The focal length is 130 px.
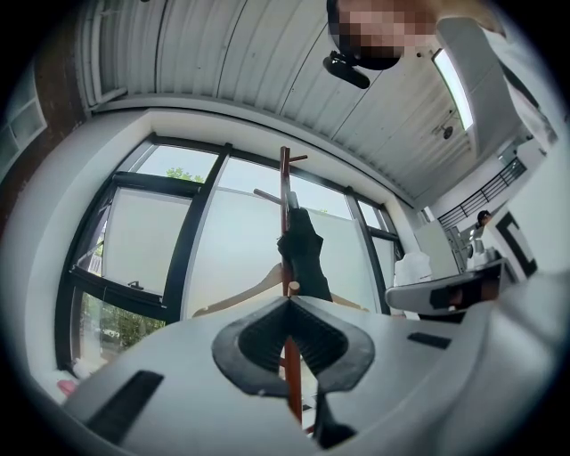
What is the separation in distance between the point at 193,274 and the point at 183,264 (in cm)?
10.8

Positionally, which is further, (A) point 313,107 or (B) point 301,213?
(A) point 313,107

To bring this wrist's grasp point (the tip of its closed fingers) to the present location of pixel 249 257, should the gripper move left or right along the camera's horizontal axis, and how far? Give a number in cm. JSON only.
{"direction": "left", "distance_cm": 26.2}

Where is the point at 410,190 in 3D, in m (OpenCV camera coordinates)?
(2.583, -0.788, 2.172)

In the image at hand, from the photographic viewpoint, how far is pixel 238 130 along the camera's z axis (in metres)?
1.135

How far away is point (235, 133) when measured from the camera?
1.154 metres

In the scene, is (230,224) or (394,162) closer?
(230,224)

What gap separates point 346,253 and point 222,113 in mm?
1897

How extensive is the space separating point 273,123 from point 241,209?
973mm

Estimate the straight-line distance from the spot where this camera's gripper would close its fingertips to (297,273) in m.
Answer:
0.132

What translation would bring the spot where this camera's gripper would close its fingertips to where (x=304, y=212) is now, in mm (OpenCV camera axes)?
(28, -85, 160)

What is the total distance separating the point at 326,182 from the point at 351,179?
0.370 m

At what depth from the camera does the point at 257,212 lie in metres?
1.102

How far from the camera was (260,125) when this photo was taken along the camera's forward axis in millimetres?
1183

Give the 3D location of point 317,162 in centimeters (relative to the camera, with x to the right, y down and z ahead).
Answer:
(37.1, -78.7, 150.4)

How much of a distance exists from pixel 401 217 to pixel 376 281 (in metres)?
1.335

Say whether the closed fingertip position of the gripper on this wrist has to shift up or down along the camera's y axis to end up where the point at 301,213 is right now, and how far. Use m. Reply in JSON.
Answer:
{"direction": "up", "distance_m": 0.083}

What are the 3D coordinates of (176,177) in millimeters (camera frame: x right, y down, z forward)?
(-998, -456, 980)

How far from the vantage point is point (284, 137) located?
1241mm

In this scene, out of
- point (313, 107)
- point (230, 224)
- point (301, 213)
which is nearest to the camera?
point (301, 213)

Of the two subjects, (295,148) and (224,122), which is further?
(295,148)

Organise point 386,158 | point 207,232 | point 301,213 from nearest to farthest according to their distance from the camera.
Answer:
point 301,213 < point 207,232 < point 386,158

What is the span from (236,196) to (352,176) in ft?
4.944

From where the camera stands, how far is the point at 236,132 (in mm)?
1148

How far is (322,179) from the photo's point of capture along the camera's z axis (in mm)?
1712

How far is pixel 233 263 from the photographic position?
83.7 cm

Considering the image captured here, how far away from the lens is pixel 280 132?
1.260 metres
